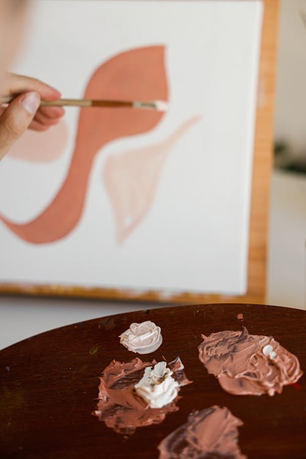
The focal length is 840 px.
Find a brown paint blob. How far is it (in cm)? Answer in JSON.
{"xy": [248, 362], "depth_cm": 67.9}
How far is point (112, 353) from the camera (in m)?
0.707
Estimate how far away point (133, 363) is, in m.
0.696
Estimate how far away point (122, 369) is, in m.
0.691
